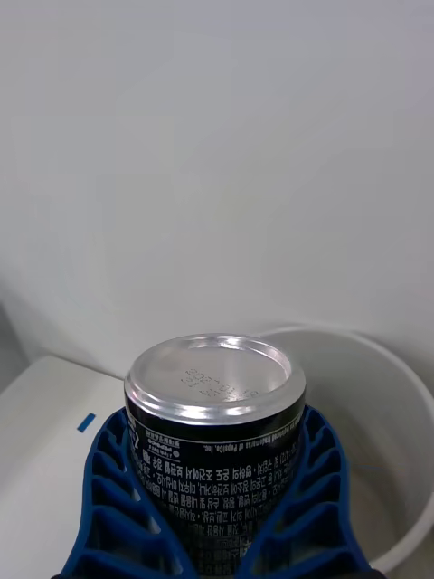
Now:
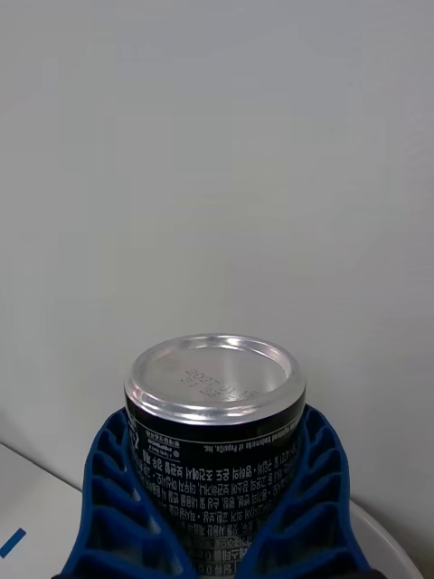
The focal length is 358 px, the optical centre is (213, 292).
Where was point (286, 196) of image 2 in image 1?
[310, 95]
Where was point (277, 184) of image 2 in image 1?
[302, 84]
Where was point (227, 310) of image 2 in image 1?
[262, 200]
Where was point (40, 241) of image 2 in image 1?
[91, 162]
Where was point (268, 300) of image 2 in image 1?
[297, 186]
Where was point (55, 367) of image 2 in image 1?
[108, 278]
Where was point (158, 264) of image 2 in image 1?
[202, 168]
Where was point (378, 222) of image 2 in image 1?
[384, 108]
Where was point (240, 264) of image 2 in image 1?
[272, 158]
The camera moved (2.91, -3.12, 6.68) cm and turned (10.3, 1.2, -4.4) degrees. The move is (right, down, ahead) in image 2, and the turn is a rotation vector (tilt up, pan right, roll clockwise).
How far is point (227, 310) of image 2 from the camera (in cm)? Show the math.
In image 1: (262, 200)
Lens distortion: small
With the camera's turn undone = (262, 200) rotated by (-10.3, -1.2, 4.4) degrees = (257, 270)
Parallax in y = 270 − 310 = -40 px
Pixels from centre = 270 − 292 = -22 px
Depth = (focal length × move down − pixels from centre × move ahead) / parallax = (358 × (-3.12) − (-22) × 6.68) / (-40) = (-1116.96 − (-146.96)) / (-40) = -970 / (-40) = 24.2 cm
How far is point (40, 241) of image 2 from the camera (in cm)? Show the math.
In image 1: (91, 162)
Lens distortion: small
With the camera's turn undone = (91, 162) rotated by (-10.3, -1.2, 4.4) degrees = (96, 222)
Parallax in x = 96 − 40 = 56 px
Pixels from centre = 96 − 213 = -117 px
Depth = (focal length × move right − pixels from centre × move ahead) / parallax = (358 × 2.91 − (-117) × 6.68) / 56 = (1041.78 − (-781.56)) / 56 = 1823.34 / 56 = 32.6 cm
